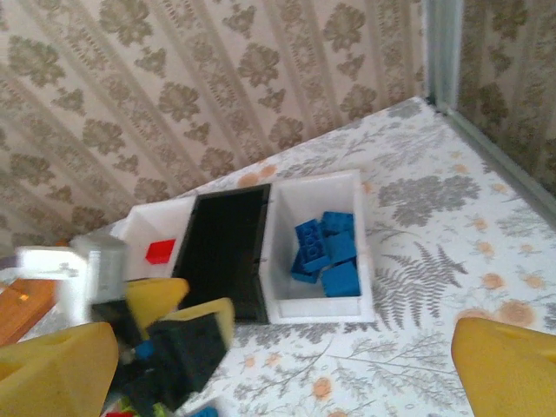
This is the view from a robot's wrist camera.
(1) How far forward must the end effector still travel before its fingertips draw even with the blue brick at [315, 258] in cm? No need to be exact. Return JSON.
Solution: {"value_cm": 28}
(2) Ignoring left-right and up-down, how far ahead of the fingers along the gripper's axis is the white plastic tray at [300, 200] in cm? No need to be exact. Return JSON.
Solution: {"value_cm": 37}
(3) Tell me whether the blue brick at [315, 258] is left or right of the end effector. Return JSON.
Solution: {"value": "right"}
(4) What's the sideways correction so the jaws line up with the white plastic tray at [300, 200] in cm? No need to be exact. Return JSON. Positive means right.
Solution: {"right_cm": 3}
